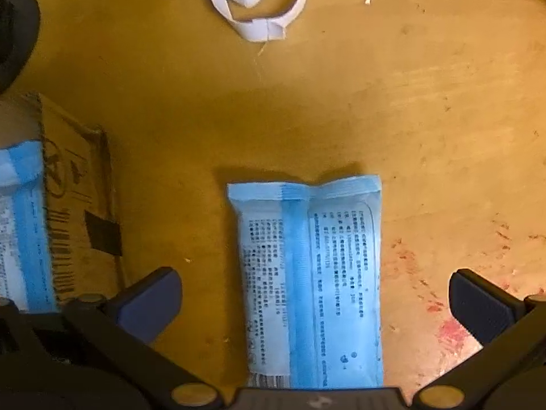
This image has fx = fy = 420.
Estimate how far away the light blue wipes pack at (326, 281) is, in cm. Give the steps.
True span ≈ 6.5 cm
Opposite edges: (243, 283), (379, 281)
Apparent span = √((379 - 243)² + (283 - 281)²) = 136 px
Distance = focal length · true span / apparent span = 420 · 6.5 / 136 = 20.1 cm
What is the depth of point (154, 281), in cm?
10.2
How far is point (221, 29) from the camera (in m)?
0.226
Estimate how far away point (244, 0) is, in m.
0.223
